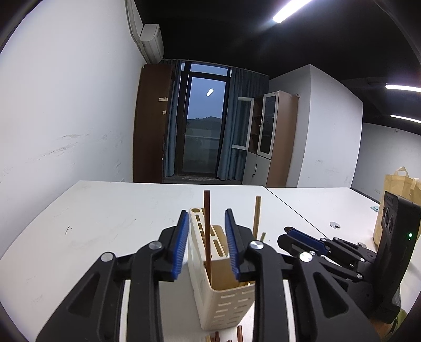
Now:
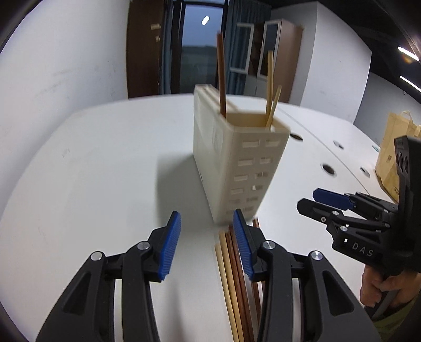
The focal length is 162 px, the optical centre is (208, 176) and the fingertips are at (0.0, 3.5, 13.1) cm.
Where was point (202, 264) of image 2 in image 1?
out of view
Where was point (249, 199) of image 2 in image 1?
[231, 318]
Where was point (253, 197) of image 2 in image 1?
[234, 318]
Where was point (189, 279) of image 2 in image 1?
out of view
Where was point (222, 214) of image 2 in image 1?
[207, 326]
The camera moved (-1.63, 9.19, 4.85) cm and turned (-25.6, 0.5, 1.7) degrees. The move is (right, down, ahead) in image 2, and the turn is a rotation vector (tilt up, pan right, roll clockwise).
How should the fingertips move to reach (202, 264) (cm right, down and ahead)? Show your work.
In image 1: out of view, so can't triangulate
Estimated depth ~ 19.3 cm
Right of the camera ~ -0.9 cm
Down from the camera ~ 11.6 cm
From the fingertips = (right, down, depth) - fingertips = (-0.9, 11.6, 19.3) - (0.0, 3.5, 13.1) = (-0.9, 8.1, 6.2) cm
Between the fingers? no
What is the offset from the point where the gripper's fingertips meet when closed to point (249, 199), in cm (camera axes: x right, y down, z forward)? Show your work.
In image 1: (231, 318)
Lens distortion: too large to triangulate
Estimated depth ~ 20.6 cm
Right of the camera = (x - centre x) * depth / focal length = (249 - 208) * 20.6 / 162 = 5.2 cm
Down from the camera = (y - centre y) * depth / focal length = (199 - 176) * 20.6 / 162 = 2.9 cm
From the fingertips = (right, down, depth) - fingertips = (5.2, 2.9, 20.6) - (0.0, 3.5, 13.1) = (5.2, -0.6, 7.5) cm
Between the fingers? no
